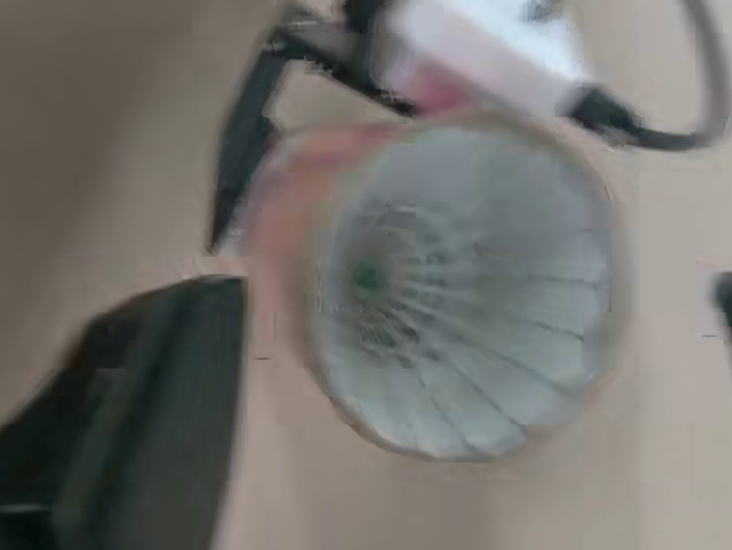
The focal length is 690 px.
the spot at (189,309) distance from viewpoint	80 mm
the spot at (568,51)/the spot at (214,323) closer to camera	the spot at (214,323)
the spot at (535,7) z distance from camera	148 mm
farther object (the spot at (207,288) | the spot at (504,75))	the spot at (504,75)
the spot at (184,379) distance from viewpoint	75 mm
